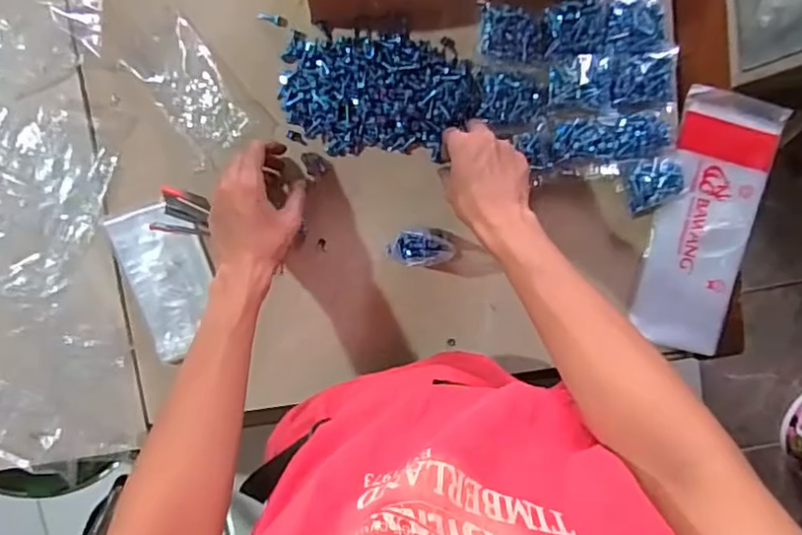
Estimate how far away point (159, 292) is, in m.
0.606
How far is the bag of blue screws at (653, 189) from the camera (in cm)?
62.9
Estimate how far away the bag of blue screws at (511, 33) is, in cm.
59.9
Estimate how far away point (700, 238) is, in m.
0.638
